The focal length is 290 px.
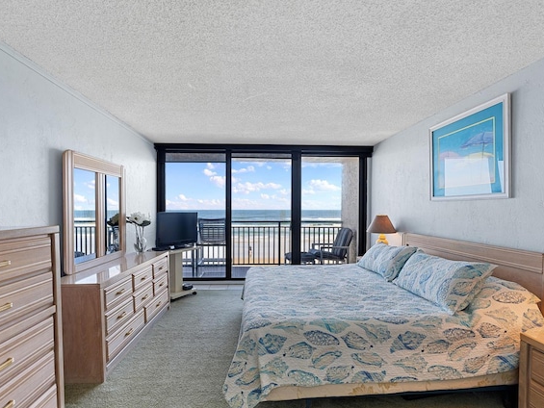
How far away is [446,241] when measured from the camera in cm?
308

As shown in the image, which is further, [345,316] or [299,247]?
[299,247]

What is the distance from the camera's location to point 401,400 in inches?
82.8

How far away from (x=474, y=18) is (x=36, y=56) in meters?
2.84

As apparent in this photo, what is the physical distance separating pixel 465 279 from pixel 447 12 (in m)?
1.78

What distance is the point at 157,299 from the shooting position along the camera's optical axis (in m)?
3.48

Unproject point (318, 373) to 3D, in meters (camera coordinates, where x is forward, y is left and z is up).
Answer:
(1.89, -0.30, -1.10)

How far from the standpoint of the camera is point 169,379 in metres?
2.29

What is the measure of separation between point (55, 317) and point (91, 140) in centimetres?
200

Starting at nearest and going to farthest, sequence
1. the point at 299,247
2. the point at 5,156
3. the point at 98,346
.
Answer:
the point at 5,156, the point at 98,346, the point at 299,247

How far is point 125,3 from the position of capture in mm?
1501

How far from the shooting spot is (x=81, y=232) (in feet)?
9.00

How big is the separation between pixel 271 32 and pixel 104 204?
2.58 metres

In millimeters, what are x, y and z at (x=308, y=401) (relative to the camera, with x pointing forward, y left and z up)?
(1908, -237, -1294)

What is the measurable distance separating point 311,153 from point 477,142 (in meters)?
2.82

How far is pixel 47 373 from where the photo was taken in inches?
62.6

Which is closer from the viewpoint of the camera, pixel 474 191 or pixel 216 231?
pixel 474 191

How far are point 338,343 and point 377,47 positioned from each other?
6.51 feet

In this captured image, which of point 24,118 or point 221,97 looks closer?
point 24,118

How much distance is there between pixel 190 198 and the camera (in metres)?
7.89

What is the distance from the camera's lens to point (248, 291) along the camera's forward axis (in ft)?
9.24

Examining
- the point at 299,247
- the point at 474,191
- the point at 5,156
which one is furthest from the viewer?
the point at 299,247

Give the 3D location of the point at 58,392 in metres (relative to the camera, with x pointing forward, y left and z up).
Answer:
(1.68, 1.26, -1.11)
